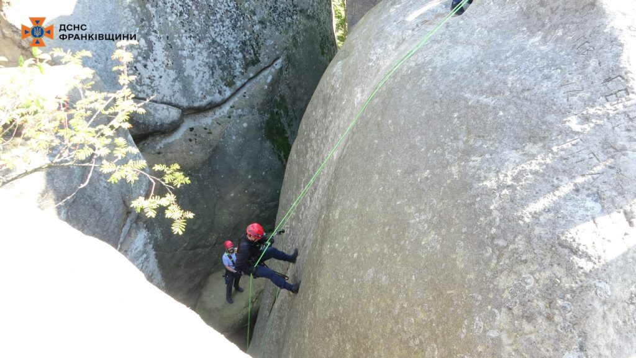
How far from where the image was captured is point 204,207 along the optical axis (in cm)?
805

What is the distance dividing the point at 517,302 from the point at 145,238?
19.5 ft

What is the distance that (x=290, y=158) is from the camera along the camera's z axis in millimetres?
7566

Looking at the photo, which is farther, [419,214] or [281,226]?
[281,226]

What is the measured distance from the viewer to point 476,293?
294 cm

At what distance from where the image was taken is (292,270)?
19.7 feet

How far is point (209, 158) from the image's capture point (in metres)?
8.02

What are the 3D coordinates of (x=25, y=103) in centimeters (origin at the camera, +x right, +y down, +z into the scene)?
(-260, -67, 396)

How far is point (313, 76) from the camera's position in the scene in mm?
9242

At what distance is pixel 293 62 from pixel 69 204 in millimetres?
4963

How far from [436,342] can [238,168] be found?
593 cm

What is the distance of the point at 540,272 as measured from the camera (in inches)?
107

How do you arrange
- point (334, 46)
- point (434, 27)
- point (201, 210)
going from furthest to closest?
point (334, 46)
point (201, 210)
point (434, 27)

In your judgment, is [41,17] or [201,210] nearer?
[41,17]

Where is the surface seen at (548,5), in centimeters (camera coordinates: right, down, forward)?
(190, -144, 370)

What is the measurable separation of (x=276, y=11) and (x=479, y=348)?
7.32 metres

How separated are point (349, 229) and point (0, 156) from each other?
3557mm

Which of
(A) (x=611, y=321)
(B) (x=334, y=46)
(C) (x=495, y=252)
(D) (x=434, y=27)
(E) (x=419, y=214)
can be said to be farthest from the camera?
(B) (x=334, y=46)

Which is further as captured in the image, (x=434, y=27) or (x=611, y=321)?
(x=434, y=27)

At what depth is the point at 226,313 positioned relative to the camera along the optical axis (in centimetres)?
805

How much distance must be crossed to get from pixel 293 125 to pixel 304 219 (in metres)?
3.40

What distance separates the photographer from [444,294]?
3.10 metres

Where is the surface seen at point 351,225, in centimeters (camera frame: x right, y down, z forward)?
(31, 44, 422)
